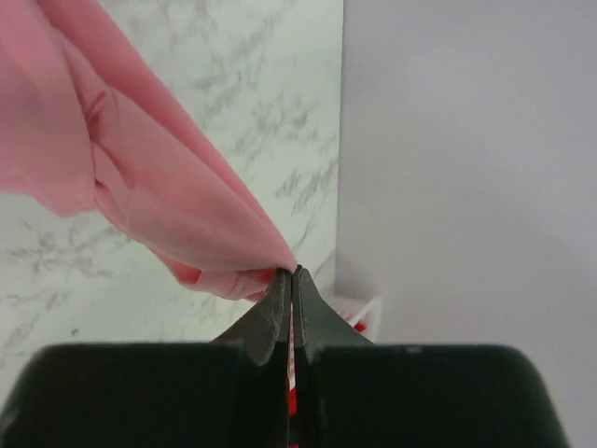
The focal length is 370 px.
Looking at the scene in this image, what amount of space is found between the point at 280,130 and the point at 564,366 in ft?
1.495

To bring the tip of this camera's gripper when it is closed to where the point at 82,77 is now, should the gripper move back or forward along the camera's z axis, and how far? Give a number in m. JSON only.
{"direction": "forward", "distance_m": 0.038}

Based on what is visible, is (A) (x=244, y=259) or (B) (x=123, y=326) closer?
(A) (x=244, y=259)

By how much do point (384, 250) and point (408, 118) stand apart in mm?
206

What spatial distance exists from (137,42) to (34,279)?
0.195 m

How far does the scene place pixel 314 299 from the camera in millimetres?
107

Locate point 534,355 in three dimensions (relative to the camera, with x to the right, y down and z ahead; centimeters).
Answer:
(31.0, 17.0, 46.9)

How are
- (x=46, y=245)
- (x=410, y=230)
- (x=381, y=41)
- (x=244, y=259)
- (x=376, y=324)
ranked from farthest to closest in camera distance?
(x=376, y=324) > (x=410, y=230) > (x=381, y=41) > (x=46, y=245) > (x=244, y=259)

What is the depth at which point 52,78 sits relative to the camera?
17.9cm

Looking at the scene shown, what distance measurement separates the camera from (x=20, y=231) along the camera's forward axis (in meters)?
0.254

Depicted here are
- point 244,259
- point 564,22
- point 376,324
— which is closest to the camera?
point 244,259

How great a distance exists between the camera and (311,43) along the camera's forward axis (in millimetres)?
417

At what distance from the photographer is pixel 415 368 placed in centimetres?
3.3

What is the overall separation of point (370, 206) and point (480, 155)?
0.571ft

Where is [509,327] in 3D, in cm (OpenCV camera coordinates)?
(28.1, 13.5, 47.7)

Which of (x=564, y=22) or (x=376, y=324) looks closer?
(x=564, y=22)

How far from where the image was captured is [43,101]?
0.592 ft

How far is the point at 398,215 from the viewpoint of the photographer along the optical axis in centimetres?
51.8

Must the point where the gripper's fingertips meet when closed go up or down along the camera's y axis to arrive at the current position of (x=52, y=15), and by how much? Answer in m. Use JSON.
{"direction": "up", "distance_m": 0.120}

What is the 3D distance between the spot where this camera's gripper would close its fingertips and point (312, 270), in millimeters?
453

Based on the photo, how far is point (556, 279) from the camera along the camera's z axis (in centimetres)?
41.3

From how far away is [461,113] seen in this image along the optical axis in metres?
0.405

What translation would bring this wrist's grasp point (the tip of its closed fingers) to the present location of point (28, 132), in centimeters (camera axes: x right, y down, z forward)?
(-13.3, -6.7, 3.3)

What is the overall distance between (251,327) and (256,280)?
8.0 cm

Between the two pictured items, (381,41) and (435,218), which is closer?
(381,41)

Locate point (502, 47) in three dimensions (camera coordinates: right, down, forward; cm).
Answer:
(20.2, -17.4, 35.4)

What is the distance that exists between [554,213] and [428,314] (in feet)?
0.785
